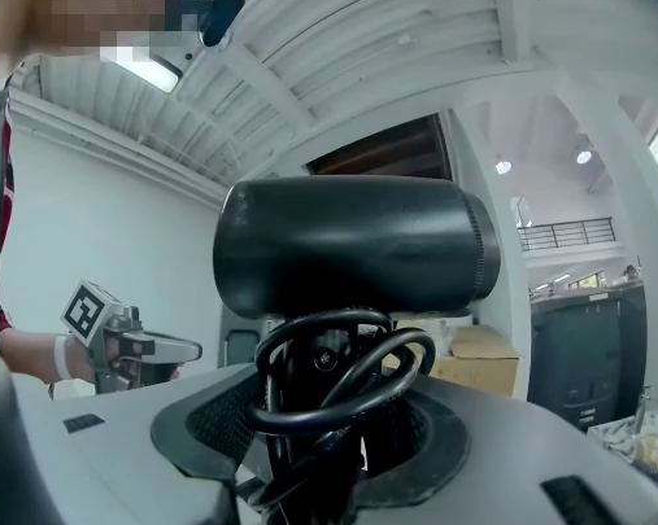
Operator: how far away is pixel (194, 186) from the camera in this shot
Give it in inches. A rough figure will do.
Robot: 73 inches
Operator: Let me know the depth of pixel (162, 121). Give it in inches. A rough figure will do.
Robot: 51 inches
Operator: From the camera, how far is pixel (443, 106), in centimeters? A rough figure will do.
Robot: 111 centimeters
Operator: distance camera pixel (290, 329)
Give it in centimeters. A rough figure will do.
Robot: 9 centimeters
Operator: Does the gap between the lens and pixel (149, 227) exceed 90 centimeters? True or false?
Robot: true
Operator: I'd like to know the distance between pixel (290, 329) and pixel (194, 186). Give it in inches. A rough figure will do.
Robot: 98 inches
